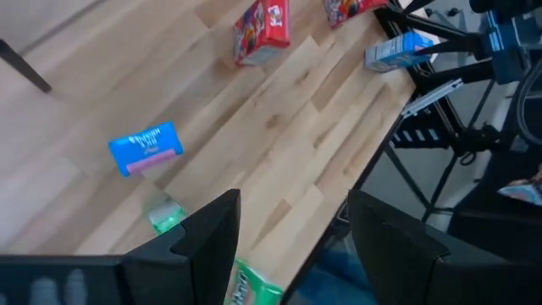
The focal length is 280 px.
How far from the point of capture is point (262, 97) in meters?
0.52

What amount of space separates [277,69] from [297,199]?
26.5 centimetres

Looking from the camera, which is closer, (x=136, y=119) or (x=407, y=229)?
(x=407, y=229)

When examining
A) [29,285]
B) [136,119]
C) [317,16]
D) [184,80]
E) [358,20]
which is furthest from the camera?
[358,20]

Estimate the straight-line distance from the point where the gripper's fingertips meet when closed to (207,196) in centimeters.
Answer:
38.6

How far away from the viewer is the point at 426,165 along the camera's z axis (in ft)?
7.32

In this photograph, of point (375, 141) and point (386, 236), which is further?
point (375, 141)

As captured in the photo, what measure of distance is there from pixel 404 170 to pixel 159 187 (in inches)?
78.98

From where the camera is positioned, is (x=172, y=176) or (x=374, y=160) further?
(x=374, y=160)

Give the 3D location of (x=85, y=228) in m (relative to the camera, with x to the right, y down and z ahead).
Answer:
(-0.265, 0.104, 0.385)

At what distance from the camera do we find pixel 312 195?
22.98 inches

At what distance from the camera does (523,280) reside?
4.0 cm

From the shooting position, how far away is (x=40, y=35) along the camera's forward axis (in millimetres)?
357

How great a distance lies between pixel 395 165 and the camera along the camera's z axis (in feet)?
6.63

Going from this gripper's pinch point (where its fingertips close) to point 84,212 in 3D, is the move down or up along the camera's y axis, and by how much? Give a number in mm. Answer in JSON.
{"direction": "down", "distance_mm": 62}

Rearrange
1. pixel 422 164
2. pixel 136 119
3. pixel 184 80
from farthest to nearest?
pixel 422 164
pixel 184 80
pixel 136 119

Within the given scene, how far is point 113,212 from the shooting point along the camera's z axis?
0.40 meters

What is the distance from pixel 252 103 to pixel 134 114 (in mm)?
202

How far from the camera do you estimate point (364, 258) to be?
91 millimetres

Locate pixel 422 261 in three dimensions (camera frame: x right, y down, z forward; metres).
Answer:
(0.034, 0.024, 0.062)

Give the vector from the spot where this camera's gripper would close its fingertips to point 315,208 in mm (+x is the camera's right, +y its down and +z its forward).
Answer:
(81, 97, 479)

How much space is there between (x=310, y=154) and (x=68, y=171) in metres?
0.42

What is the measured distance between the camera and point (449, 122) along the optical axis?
805 mm

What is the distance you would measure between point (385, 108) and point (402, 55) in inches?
5.88

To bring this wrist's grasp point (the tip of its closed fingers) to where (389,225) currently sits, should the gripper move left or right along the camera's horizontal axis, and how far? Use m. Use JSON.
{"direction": "right", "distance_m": 0.022}

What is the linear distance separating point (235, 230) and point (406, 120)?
887 mm

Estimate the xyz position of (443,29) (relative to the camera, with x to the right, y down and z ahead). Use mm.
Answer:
(380, -280, 604)
